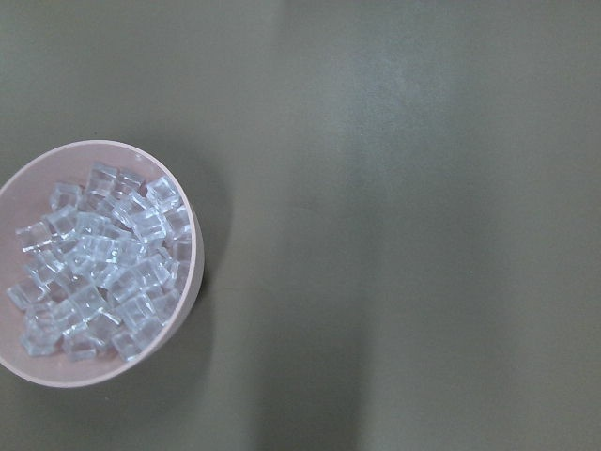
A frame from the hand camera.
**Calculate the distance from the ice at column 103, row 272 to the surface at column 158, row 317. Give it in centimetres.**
Around 6 centimetres.

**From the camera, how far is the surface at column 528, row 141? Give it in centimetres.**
It's 42 centimetres away.

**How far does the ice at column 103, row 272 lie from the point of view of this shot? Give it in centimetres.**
Close to 39 centimetres.

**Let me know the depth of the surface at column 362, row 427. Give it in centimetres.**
The surface at column 362, row 427 sits about 38 centimetres away.

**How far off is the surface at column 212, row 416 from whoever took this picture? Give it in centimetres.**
Depth: 40 centimetres.

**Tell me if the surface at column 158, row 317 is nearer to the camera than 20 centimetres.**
no

